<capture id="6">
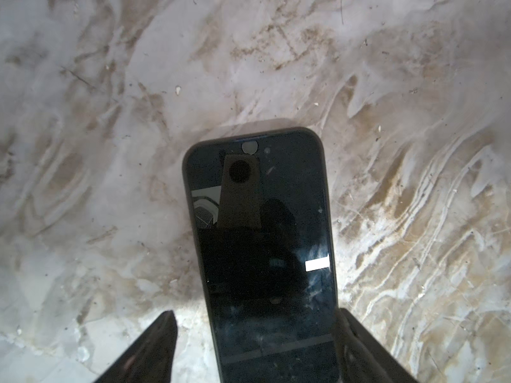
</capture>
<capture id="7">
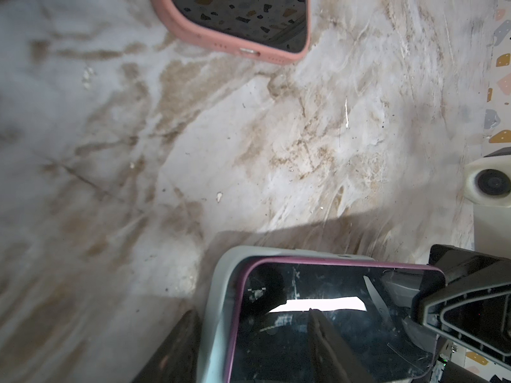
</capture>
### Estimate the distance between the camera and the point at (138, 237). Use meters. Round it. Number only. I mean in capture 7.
0.08

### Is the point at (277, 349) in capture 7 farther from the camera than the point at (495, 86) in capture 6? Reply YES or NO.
NO.

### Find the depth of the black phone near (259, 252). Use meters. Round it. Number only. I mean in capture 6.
0.12

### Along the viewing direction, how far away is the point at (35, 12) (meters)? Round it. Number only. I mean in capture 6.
0.11

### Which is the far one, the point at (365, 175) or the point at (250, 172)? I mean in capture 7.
point at (365, 175)

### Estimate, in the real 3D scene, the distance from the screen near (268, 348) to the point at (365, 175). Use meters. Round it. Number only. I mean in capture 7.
0.14

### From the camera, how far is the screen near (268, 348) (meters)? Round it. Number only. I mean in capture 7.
0.10

